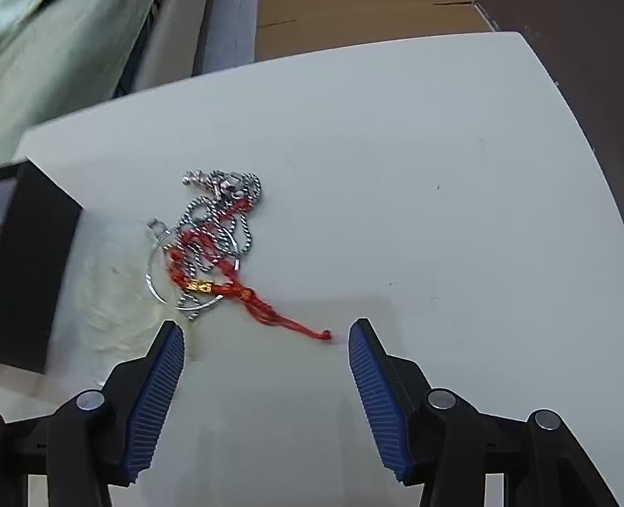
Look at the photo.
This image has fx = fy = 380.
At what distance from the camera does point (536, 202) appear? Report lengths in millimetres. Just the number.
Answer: 173
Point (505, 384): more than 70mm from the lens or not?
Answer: Yes
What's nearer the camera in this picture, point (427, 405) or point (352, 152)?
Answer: point (427, 405)
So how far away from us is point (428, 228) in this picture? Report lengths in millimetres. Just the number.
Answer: 179
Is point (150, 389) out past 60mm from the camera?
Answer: Yes
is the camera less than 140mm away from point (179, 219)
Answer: No
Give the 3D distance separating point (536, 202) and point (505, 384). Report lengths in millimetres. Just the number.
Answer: 93
